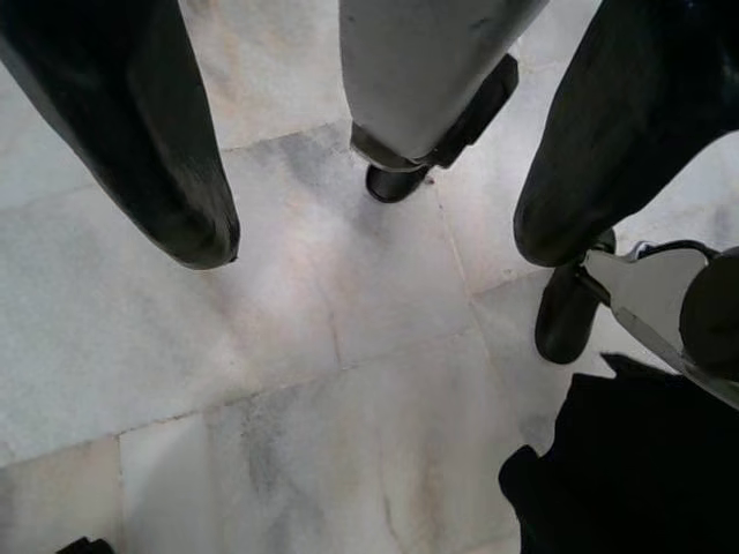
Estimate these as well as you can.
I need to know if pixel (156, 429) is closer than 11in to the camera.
Nope.
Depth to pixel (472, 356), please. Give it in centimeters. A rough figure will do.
59cm.
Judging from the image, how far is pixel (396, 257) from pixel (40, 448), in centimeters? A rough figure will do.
50cm.
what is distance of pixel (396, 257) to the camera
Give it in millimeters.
593mm.
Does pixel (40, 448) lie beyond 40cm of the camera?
Yep.
